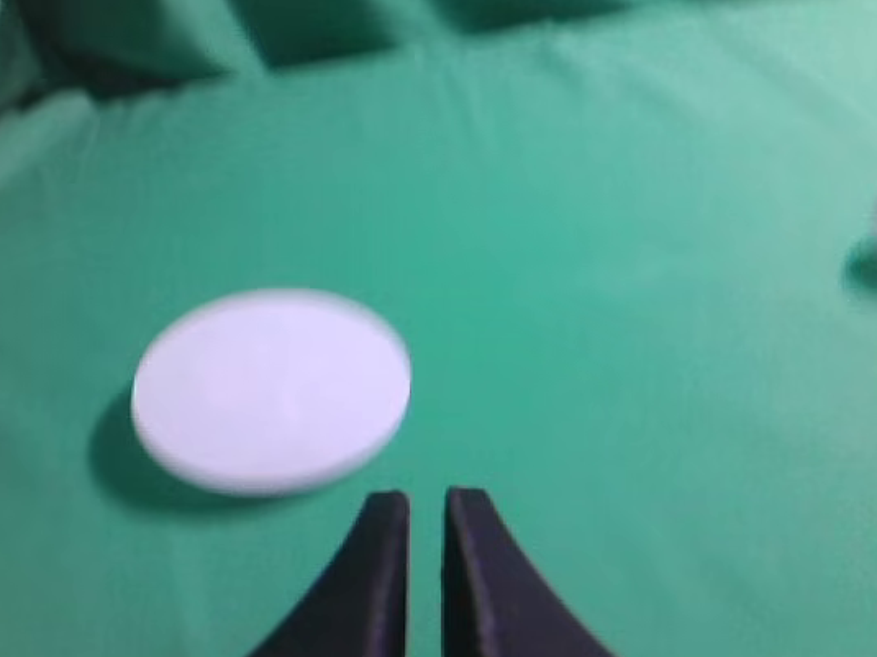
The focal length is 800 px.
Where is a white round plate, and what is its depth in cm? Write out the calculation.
Position in the image: (271, 392)
Endpoints: (133, 392), (408, 392)
Apparent size = 408 − 133 = 275 px
True size ≈ 11.7 cm
Depth = focal length × true size ÷ apparent size = 800 × 11.7 ÷ 275 = 34.0 cm
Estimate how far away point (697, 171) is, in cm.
47.9
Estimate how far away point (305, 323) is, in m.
0.38
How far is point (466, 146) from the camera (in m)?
0.54
